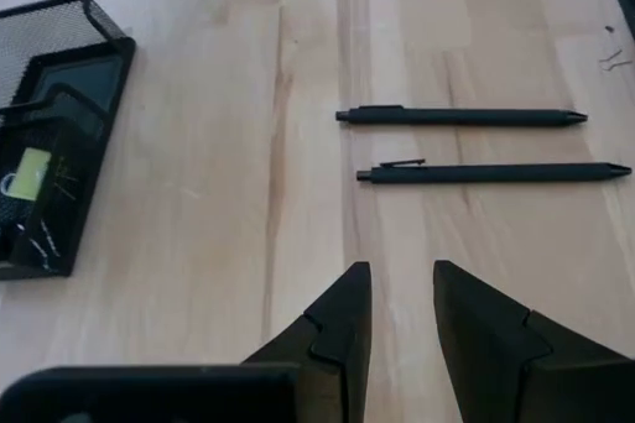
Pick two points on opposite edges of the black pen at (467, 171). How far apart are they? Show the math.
Actual size ≈ 14.6 cm
Endpoints: (358, 171), (630, 171)
Size in the image = 630 − 358 = 272 px
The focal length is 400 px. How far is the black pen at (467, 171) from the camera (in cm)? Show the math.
Depth = focal length × actual size / size in the image = 400 × 14.6 / 272 = 21.5 cm
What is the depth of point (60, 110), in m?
0.269
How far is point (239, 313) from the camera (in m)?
0.225
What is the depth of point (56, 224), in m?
0.258
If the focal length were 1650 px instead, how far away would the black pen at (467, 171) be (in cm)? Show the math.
Depth = focal length × actual size / size in the image = 1650 × 14.6 / 272 = 88.6 cm
